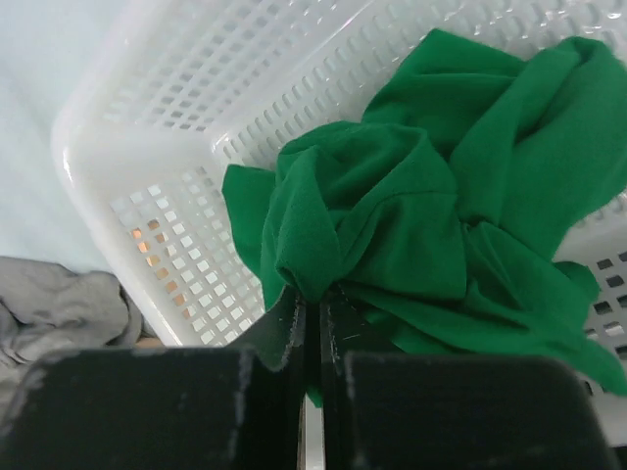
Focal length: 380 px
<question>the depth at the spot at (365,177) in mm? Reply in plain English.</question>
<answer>165 millimeters.</answer>
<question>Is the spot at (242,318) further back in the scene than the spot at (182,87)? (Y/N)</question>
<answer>Y</answer>
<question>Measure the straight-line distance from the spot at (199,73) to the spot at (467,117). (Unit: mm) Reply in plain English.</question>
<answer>Around 151 millimeters.</answer>
